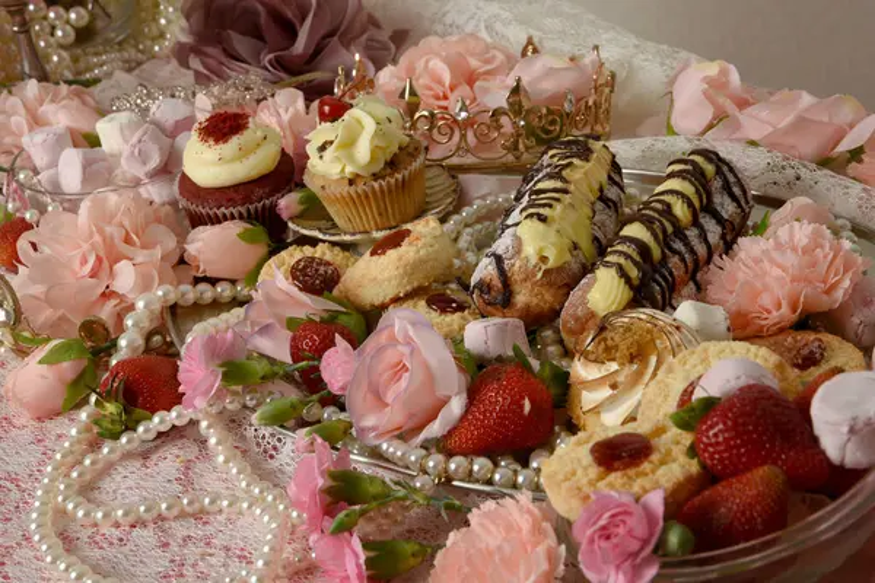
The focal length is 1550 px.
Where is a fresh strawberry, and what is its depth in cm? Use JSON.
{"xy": [760, 437], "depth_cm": 55.2}
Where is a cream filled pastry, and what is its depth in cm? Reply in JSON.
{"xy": [551, 232], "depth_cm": 71.4}
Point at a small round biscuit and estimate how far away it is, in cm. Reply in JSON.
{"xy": [636, 481], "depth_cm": 56.4}
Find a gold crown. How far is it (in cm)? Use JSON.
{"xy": [498, 124], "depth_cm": 87.7}
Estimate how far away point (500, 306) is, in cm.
71.7
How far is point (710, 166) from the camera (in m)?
0.748
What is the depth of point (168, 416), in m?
0.710
